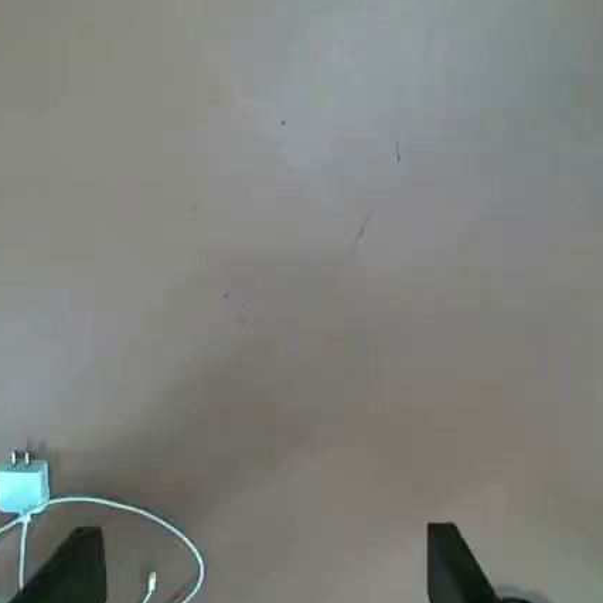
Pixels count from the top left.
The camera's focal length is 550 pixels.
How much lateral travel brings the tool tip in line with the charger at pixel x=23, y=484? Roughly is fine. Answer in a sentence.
The side offset from the fingertips to the charger at pixel x=23, y=484 works out to 0.25 metres left.
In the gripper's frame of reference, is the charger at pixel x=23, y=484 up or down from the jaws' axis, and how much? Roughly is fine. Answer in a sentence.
The up/down move of the end effector in its own frame that lines it up with the charger at pixel x=23, y=484 is 0.12 metres down.
